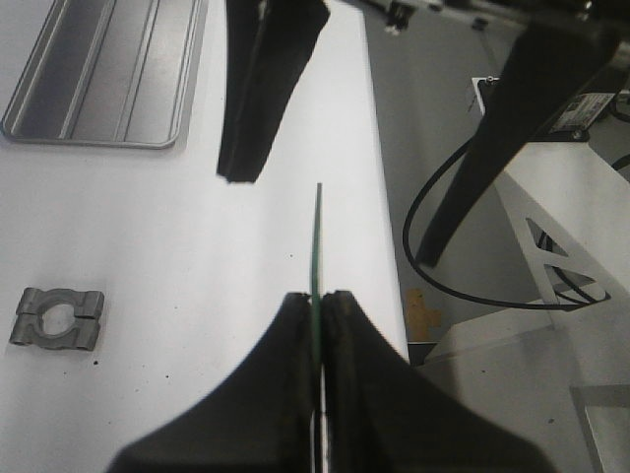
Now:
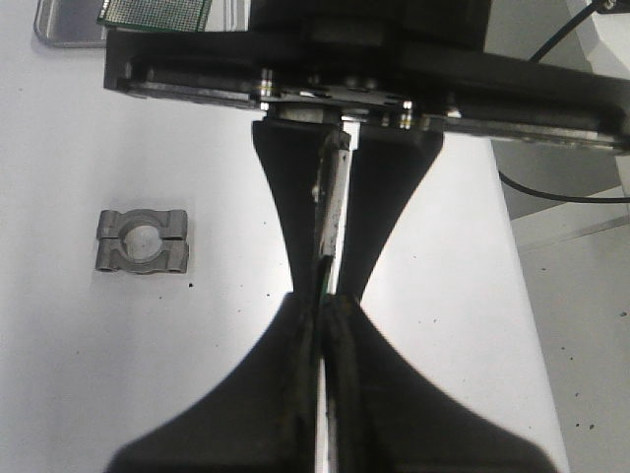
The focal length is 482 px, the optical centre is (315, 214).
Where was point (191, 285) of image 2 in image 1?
[96, 363]
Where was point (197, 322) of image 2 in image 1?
[95, 399]
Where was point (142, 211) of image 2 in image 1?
[62, 290]
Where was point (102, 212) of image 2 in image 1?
[26, 289]
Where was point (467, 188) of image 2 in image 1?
[365, 286]
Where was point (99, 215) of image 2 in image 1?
[23, 292]
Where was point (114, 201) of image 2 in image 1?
[39, 280]
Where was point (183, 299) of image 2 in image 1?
[86, 375]
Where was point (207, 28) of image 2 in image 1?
[154, 134]
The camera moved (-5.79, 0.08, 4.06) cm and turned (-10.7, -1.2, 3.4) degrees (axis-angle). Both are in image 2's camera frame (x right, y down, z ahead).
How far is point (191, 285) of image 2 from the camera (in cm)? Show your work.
Same point in image 1: (96, 363)
Lens distortion: small
Corrected for the turn = (96, 363) rotated by (10.7, 1.2, -3.4) degrees = (123, 280)
Disparity in x = 123 - 191 = -68 px
Pixels from centre = 123 - 315 = -192 px
Depth = (focal length · move right - pixels from centre · move ahead) / disparity = (482 · (-5.79) - (-192) · 4.06) / (-68) = (-2790.78 - (-779.52)) / (-68) = -2011.26 / (-68) = 29.6 cm
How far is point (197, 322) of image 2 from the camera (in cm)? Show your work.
Same point in image 1: (95, 399)
Lens distortion: small
Corrected for the turn = (95, 399) rotated by (10.7, 1.2, -3.4) degrees = (126, 312)
Disparity in x = 126 - 197 = -71 px
Pixels from centre = 126 - 315 = -189 px
Depth = (focal length · move right - pixels from centre · move ahead) / disparity = (482 · (-5.79) - (-189) · 4.06) / (-71) = (-2790.78 - (-767.34)) / (-71) = -2023.44 / (-71) = 28.5 cm
